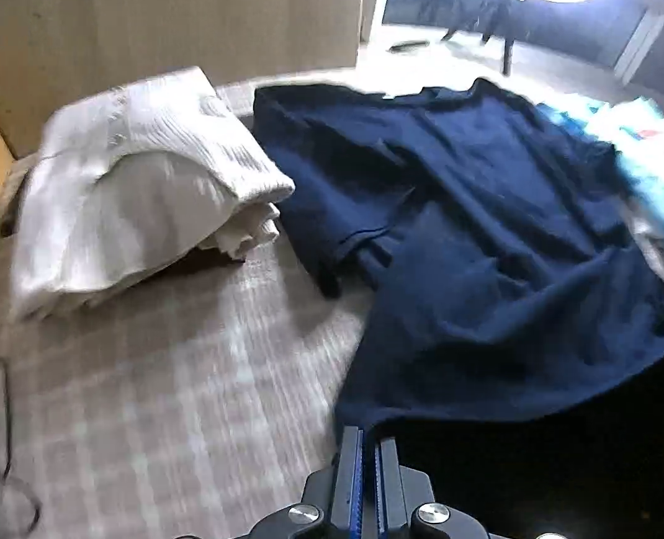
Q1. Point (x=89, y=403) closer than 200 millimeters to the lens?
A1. nope

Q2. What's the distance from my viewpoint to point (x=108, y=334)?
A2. roughly 288 millimeters

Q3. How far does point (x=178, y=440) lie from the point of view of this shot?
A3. roughly 244 millimeters

